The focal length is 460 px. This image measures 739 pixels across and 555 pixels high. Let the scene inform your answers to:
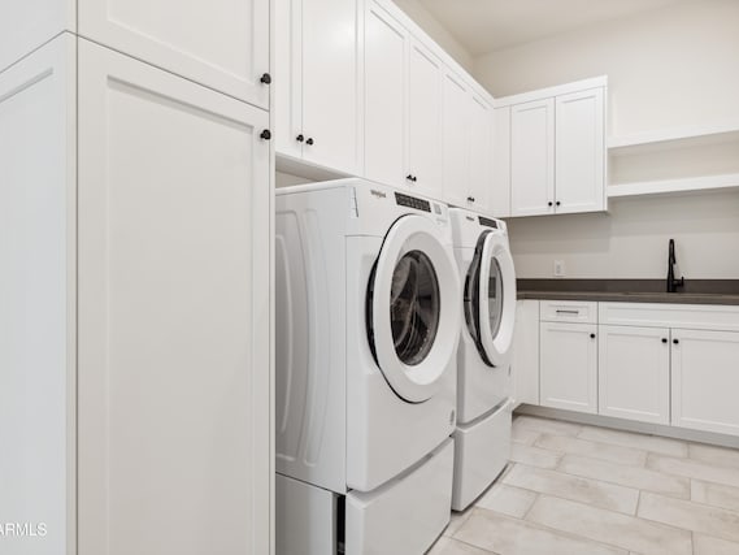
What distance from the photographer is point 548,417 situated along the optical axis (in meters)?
3.25

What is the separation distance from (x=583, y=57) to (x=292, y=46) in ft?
9.14

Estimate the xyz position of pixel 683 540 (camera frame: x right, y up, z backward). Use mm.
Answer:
(1189, -993, -1759)

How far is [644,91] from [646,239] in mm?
1070

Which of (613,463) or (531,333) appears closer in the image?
(613,463)

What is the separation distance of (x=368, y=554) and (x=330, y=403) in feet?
1.49

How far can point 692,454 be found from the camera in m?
2.61

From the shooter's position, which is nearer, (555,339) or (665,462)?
(665,462)

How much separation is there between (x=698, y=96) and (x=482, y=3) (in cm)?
162

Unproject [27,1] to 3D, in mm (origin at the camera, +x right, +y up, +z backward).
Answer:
(-668, 538, -906)

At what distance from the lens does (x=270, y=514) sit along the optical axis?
126 centimetres

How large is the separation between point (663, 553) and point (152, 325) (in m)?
1.89

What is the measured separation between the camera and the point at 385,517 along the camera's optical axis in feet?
4.76

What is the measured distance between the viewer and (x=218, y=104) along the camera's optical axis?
110 cm

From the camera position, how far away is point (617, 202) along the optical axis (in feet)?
11.4

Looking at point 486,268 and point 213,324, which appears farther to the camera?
point 486,268

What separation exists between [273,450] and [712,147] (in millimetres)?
3488

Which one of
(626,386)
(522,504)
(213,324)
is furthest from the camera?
(626,386)

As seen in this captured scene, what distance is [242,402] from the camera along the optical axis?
1171mm

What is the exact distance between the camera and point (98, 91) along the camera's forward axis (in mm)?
856

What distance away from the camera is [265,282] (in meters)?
1.23

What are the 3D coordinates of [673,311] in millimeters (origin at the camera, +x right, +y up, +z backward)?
(1849, -206, -2827)

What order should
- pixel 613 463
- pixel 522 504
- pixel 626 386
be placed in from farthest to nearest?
pixel 626 386 > pixel 613 463 > pixel 522 504
